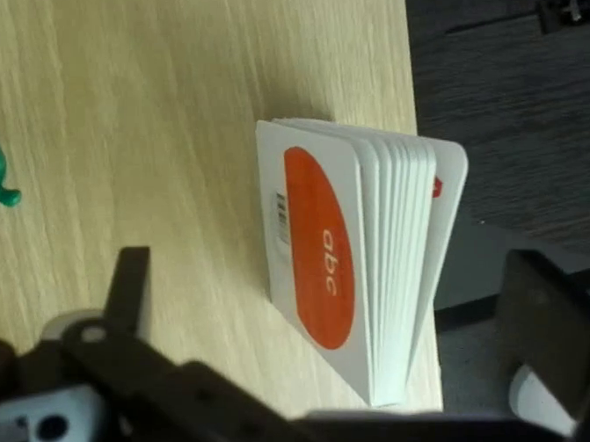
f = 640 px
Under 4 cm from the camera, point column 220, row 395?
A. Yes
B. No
B.

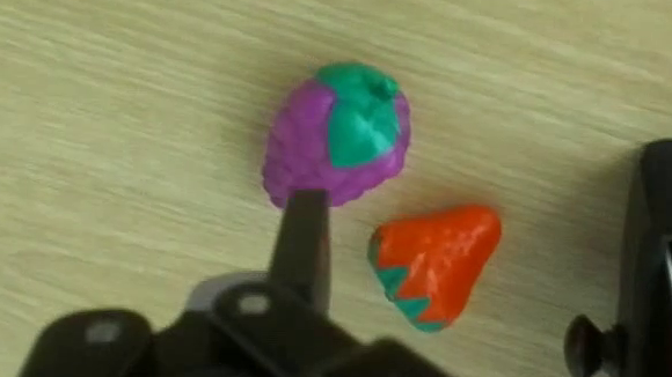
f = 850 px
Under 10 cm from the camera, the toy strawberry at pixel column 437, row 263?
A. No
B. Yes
A.

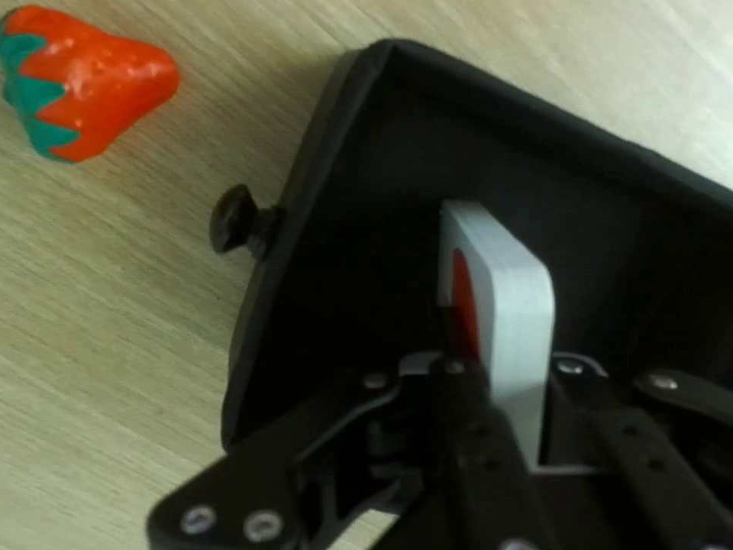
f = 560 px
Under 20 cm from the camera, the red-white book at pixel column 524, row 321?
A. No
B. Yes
B.

